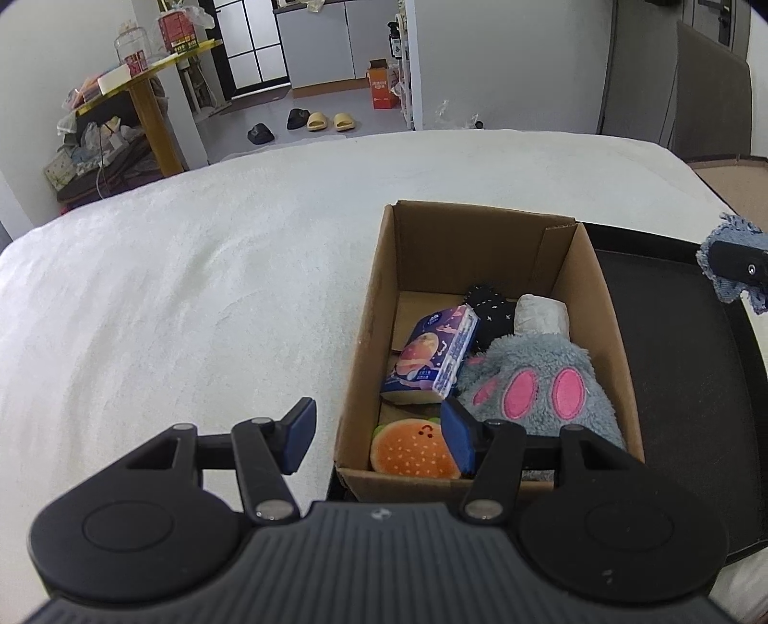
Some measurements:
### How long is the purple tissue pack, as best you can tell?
79 mm

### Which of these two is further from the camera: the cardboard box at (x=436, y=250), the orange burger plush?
the cardboard box

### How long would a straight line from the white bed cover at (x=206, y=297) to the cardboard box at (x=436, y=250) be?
266 mm

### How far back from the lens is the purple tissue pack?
221 mm

